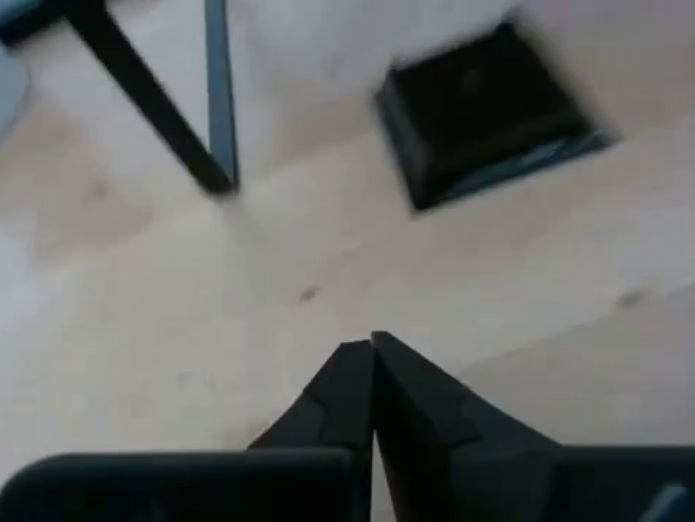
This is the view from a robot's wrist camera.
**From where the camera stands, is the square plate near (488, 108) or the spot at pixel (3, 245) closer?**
square plate near (488, 108)

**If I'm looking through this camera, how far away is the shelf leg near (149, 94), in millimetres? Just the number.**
144

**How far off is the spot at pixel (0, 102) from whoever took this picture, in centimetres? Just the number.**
25.4

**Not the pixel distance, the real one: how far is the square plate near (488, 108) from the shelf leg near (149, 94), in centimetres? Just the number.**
11.0

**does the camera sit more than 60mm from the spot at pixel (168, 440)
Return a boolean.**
true

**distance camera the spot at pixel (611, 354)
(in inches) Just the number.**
4.6

